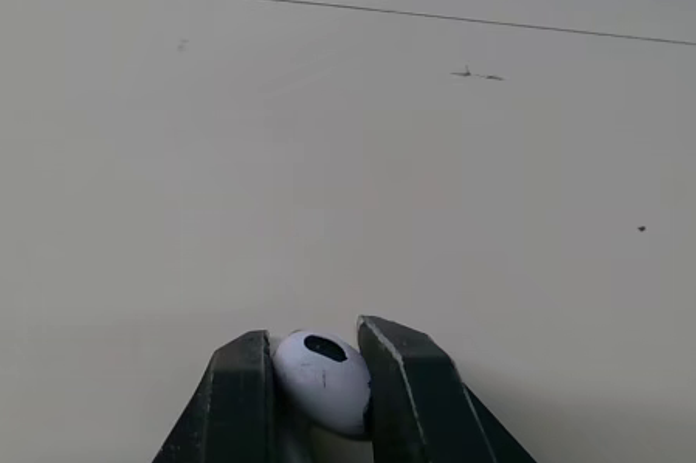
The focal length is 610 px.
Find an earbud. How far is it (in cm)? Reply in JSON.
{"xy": [324, 377], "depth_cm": 8.6}
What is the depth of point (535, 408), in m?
0.095
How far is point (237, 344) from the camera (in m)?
0.086
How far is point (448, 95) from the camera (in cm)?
14.7
